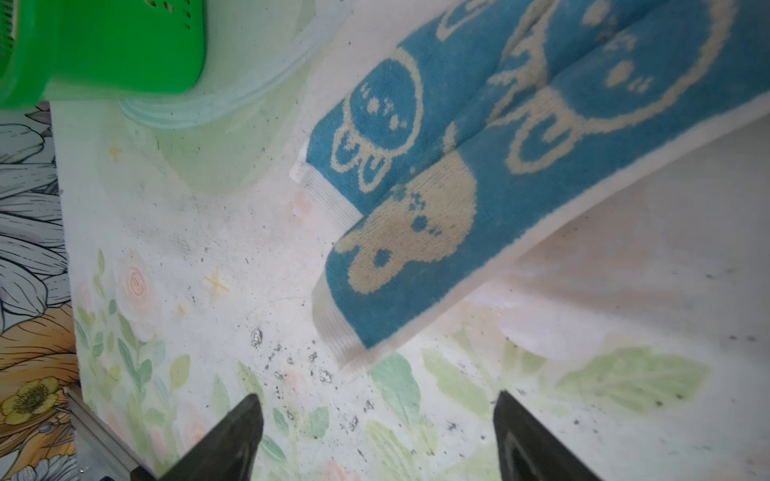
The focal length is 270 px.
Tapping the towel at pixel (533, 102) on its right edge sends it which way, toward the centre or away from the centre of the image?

Toward the centre

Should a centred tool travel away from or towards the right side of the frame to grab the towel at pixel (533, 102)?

Towards

